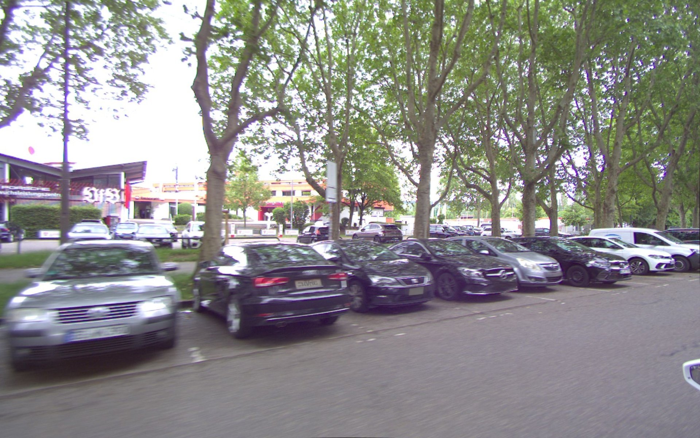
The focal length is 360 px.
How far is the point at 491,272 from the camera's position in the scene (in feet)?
26.1

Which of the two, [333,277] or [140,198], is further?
[140,198]

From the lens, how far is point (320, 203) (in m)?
42.3

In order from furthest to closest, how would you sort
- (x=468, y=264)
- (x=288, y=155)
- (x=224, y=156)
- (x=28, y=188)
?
(x=28, y=188) > (x=288, y=155) > (x=224, y=156) > (x=468, y=264)

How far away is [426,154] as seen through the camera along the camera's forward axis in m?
13.0

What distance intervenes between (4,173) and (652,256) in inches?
1698

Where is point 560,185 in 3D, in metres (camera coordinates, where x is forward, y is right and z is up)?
(34.56, 19.97, 3.31)

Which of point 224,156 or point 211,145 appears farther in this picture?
point 224,156

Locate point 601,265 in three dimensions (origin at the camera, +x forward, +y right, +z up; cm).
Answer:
(987, 683, -117)

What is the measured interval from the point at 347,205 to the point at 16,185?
34.7m

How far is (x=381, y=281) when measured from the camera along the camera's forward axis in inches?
267

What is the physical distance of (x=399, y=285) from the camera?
22.7 feet

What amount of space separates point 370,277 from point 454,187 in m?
52.0

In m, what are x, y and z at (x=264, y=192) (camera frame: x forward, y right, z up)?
(37.84, -9.25, 2.90)

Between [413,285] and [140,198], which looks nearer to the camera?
[413,285]

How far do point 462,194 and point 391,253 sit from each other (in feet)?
178

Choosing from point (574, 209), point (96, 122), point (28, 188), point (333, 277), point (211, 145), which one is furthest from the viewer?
point (574, 209)

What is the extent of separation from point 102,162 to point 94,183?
1894 millimetres

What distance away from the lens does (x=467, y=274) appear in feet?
25.8

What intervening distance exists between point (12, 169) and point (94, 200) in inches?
246

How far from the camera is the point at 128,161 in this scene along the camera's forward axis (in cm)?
3444

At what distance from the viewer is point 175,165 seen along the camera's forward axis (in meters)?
42.4

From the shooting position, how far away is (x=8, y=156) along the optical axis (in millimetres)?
29711
